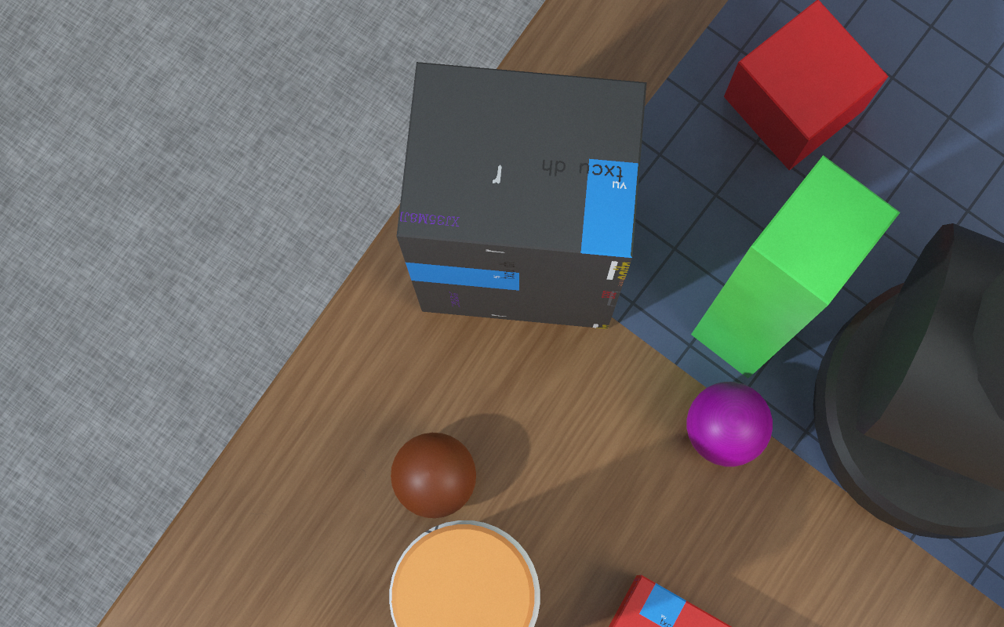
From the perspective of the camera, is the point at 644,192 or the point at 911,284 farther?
the point at 644,192

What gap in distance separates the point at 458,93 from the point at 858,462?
0.253 m

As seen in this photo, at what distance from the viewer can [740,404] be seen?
65.8 centimetres

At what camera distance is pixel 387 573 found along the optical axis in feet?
2.241

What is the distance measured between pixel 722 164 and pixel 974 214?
0.415 feet

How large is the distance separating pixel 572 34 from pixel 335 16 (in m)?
0.913

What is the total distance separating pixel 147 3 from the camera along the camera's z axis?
1.604 metres

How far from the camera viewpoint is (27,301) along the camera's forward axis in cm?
154.1

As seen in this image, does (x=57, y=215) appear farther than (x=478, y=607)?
Yes

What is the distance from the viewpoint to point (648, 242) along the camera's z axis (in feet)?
2.336

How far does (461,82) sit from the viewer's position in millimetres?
566

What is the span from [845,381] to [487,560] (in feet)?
0.664

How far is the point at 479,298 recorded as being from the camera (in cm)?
65.9

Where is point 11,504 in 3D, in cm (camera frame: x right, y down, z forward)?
(-51.2, 19.9, 150.1)

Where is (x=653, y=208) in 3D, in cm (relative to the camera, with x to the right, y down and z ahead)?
(7.5, -5.2, 71.5)

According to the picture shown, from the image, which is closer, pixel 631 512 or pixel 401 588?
pixel 401 588

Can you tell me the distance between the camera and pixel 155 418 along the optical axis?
1516mm
